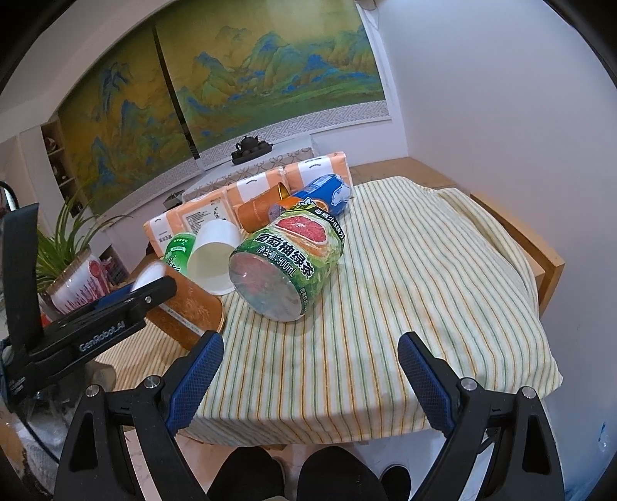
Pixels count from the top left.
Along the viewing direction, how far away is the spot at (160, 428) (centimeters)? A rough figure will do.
The spot at (160, 428) sits about 5 cm away.
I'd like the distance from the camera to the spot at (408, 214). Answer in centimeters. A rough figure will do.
Its depth is about 32 cm.
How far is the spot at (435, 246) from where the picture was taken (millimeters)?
Estimated at 251 mm.
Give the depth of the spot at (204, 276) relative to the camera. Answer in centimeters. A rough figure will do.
Maybe 27 cm.
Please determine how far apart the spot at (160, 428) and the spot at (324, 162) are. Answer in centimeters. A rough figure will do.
~41 cm
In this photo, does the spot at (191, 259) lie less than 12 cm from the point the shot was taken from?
No.
